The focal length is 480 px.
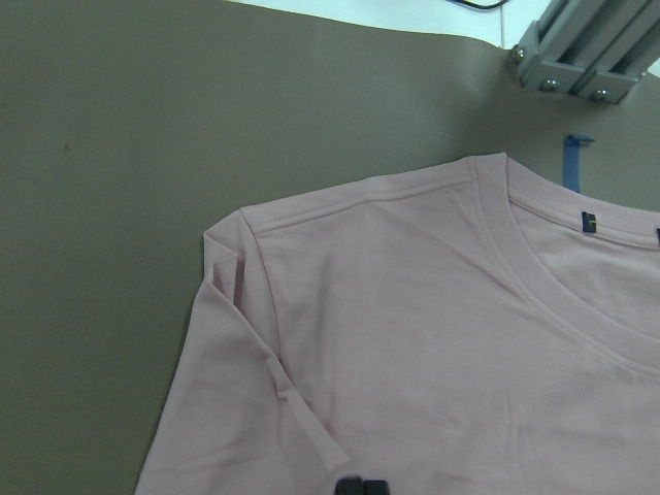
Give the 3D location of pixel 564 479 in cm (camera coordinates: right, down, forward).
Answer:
(10.9, 10.6, 22.2)

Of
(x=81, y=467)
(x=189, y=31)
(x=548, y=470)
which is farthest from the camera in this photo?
(x=189, y=31)

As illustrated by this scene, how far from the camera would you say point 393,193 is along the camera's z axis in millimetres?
263

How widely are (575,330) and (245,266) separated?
0.566 feet

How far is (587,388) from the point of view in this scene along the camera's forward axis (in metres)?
0.24

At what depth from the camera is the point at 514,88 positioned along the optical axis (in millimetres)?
294

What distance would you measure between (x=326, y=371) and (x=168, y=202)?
117 mm

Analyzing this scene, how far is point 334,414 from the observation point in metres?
0.22

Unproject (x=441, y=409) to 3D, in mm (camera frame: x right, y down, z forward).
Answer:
(53, 75, 226)

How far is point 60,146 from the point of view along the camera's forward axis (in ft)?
0.82

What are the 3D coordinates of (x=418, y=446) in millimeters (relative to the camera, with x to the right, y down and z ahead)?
(40, 90, 219)

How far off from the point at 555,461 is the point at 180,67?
11.18 inches

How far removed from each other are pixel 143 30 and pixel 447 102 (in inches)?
7.23

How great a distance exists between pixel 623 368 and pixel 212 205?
22.6 centimetres

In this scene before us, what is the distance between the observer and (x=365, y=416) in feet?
0.72

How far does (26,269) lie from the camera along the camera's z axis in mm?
227

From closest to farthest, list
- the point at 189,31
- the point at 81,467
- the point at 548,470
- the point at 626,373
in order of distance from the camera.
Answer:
the point at 81,467
the point at 548,470
the point at 626,373
the point at 189,31

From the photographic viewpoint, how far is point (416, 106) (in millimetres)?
284

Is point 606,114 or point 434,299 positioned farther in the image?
point 606,114

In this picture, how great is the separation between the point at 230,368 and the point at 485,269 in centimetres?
13.9

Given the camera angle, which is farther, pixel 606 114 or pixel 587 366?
pixel 606 114

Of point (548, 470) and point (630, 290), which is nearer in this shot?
point (548, 470)

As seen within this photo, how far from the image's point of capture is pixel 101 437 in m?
0.21
